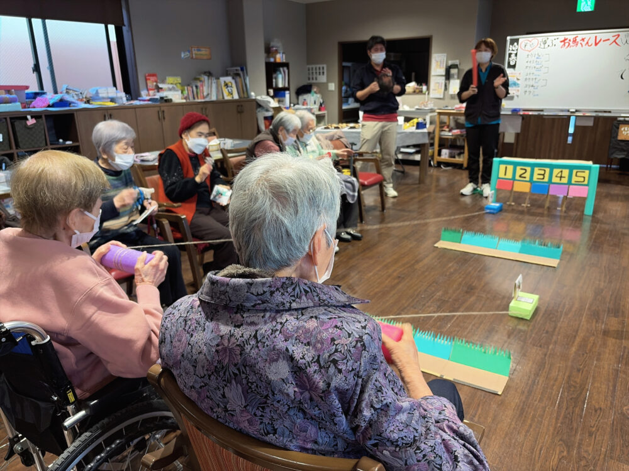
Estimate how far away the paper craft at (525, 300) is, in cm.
272.3
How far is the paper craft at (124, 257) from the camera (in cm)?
120.0
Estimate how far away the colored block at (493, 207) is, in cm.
483.9
